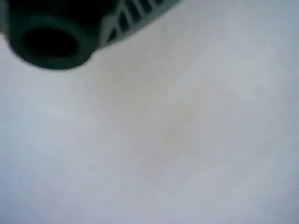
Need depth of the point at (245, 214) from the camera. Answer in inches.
7.6
